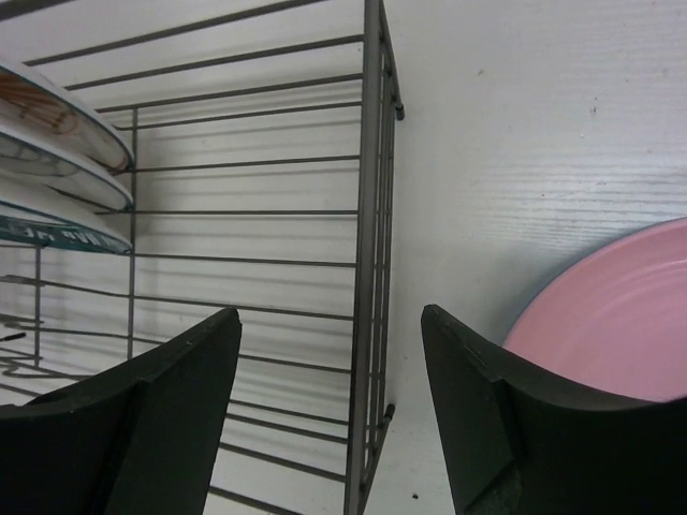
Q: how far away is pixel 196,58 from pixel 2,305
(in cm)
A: roughly 30.7 cm
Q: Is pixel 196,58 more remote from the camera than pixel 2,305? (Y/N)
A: N
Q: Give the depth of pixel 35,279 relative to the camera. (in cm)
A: roughly 38.3 cm
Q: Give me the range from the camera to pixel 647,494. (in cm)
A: roughly 4.3 cm
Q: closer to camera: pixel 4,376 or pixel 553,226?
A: pixel 553,226
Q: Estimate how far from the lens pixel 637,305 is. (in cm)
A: roughly 20.7 cm
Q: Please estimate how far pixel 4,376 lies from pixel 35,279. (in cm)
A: roughly 10.3 cm
